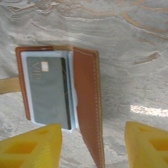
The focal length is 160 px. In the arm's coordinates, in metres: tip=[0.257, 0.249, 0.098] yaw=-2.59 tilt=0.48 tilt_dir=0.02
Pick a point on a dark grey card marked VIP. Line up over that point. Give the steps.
Dark grey card marked VIP: pixel (47, 93)
Going straight down, the gripper lands at: (126, 87)
Error right in the image: about -0.089 m
Error up in the image: about -0.012 m
Image right, in the arm's axes = (cos(yaw), sin(yaw)) = (cos(-2.59), sin(-2.59)) = (-0.852, -0.524)
Image up, in the arm's axes = (-sin(yaw), cos(yaw)) = (0.524, -0.852)
Move = error right * image right + error up * image up = -0.089 * (-0.852, -0.524) + (-0.012) * (0.524, -0.852) = (0.070, 0.057) m
Target = tip + move = (0.257, 0.249) + (0.070, 0.057) = (0.327, 0.306) m
Distance to move = sqrt(0.070^2 + 0.057^2) = 0.090 m
Already lined up (within 0.02 m)? 0.090 >= 0.02, so no
